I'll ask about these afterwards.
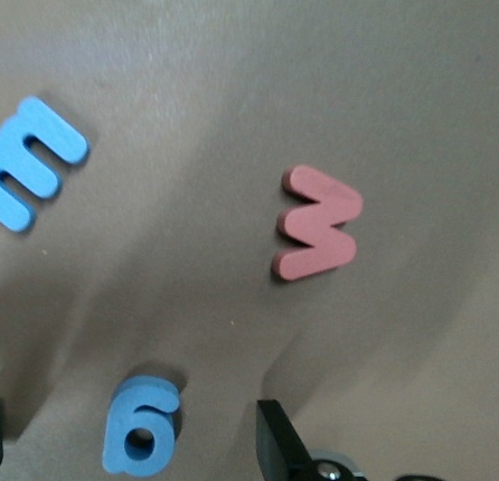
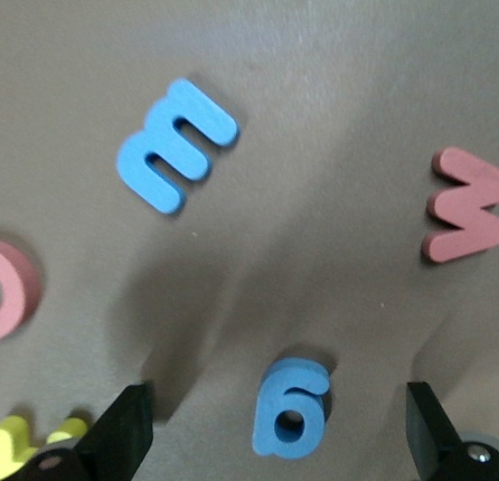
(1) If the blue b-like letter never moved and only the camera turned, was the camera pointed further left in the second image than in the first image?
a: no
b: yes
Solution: b
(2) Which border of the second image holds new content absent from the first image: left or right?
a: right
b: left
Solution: b
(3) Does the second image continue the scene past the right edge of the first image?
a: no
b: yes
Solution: a
